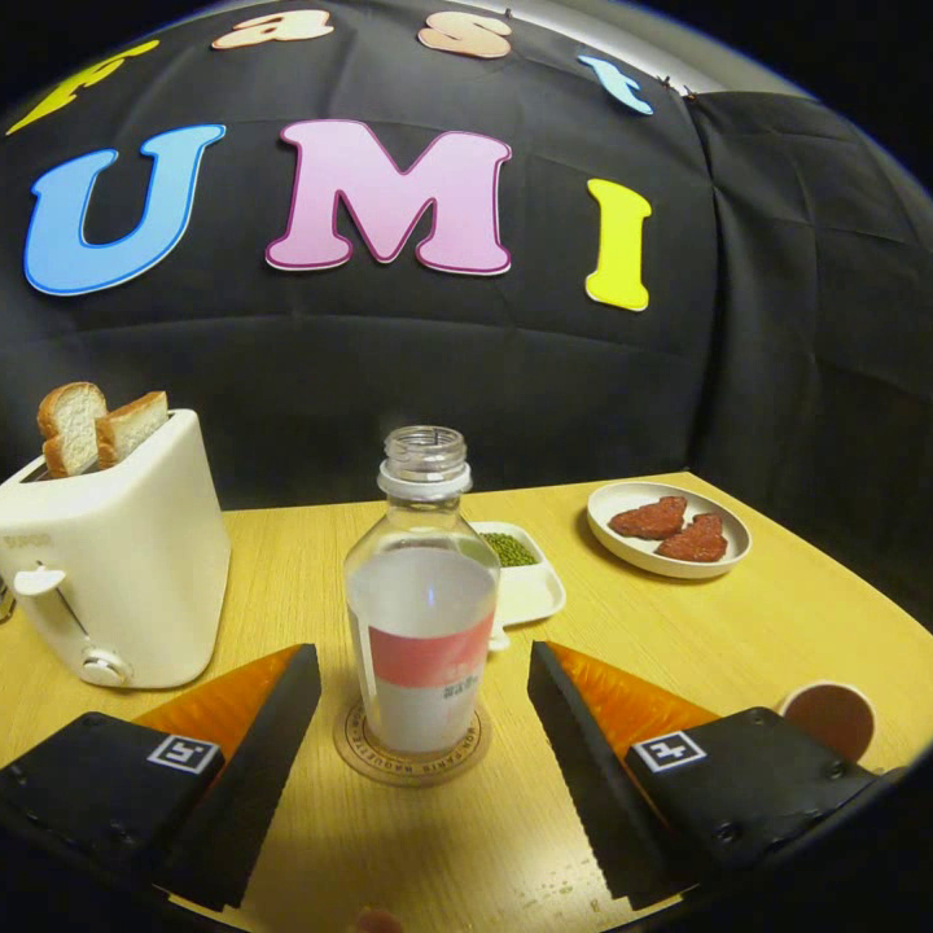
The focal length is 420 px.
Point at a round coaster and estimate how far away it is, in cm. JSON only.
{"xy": [395, 769], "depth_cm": 17.6}
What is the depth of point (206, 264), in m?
0.425
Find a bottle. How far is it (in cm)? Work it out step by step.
Location: (424, 568)
Opposite edges: (348, 597), (496, 582)
Size in the image = √((496 - 348)² + (597 - 582)²) = 149 px
Physical size ≈ 5.1 cm
Depth = focal length · physical size / size in the image = 420 · 5.1 / 149 = 14.4 cm
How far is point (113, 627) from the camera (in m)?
0.177
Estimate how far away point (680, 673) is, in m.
0.246
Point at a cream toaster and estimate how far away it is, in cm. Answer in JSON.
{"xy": [106, 542], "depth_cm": 16.4}
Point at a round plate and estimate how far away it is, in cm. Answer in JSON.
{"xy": [620, 496], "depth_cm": 51.4}
